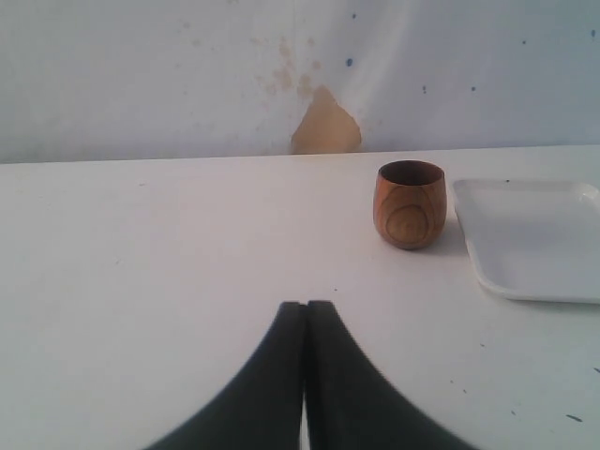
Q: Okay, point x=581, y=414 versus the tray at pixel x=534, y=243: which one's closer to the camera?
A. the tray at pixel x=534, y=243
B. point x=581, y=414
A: B. point x=581, y=414
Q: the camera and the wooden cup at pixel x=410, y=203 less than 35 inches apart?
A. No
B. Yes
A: B. Yes
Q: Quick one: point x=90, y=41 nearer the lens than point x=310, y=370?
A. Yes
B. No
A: B. No
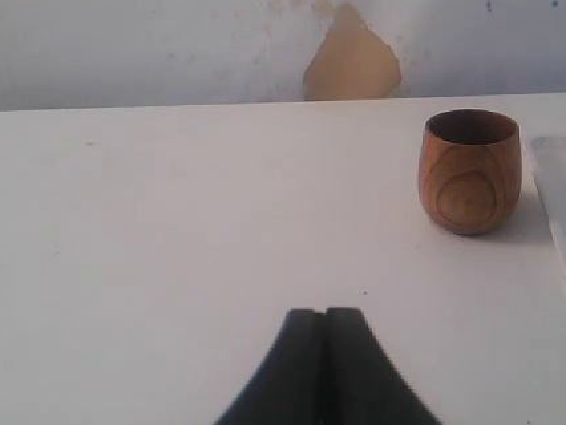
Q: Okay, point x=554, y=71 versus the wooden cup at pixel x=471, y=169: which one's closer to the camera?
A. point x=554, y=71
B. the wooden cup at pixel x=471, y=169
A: B. the wooden cup at pixel x=471, y=169
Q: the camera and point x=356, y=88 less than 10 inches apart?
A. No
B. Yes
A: A. No
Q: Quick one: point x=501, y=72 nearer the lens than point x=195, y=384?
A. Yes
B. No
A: B. No
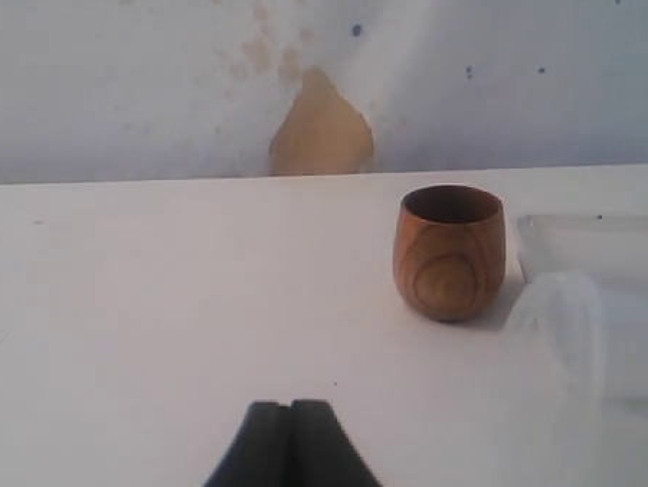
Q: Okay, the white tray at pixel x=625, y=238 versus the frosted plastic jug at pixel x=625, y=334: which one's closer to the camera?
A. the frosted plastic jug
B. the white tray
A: A. the frosted plastic jug
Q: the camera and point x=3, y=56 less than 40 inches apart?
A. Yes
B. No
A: A. Yes
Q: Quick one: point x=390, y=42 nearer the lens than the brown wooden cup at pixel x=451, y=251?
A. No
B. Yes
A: A. No
